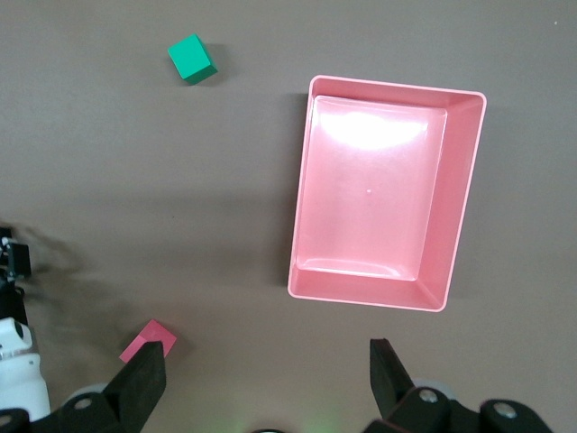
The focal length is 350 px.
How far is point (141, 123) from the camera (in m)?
0.586
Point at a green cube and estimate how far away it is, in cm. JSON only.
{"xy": [191, 59], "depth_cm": 51.9}
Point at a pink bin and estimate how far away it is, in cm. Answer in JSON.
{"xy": [462, 198], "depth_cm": 50.6}
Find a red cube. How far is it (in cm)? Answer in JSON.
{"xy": [154, 329], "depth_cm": 63.8}
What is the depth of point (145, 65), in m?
0.567
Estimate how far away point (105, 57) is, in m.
0.566
